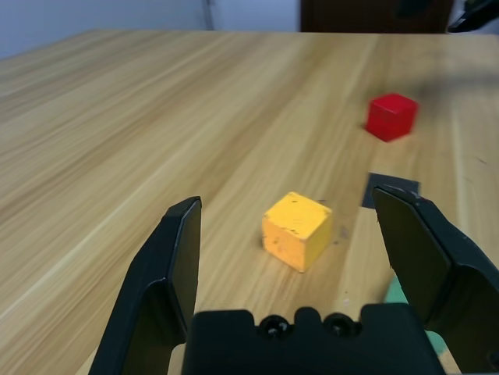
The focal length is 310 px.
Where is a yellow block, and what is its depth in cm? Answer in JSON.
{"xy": [296, 229], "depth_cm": 21.9}
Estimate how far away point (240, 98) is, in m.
0.49
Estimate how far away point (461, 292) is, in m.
0.08
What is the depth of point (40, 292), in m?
0.23
